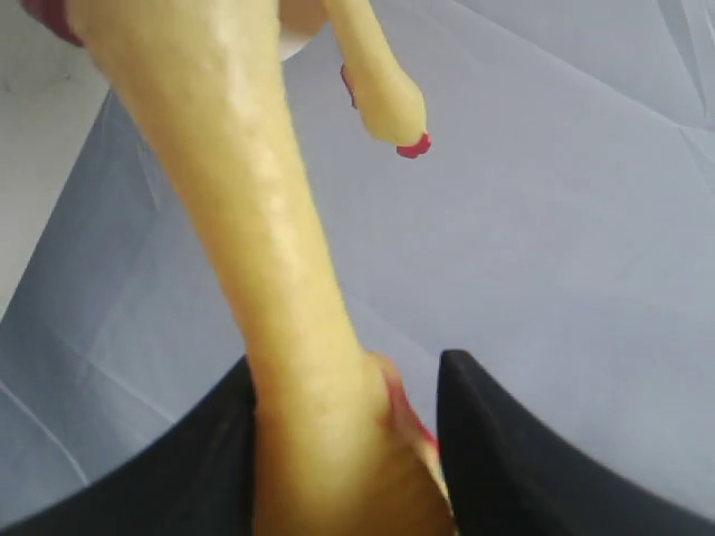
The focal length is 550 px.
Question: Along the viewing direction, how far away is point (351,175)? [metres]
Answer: It's 0.482 metres away.

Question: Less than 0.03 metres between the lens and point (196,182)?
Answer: No

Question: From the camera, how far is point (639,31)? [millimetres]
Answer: It's roughly 411 millimetres from the lens.

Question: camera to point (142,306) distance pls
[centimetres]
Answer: 55.0 centimetres, roughly.

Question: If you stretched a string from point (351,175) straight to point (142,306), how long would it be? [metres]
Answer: ~0.251 metres

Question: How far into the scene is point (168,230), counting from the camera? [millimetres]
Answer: About 536 millimetres from the camera.

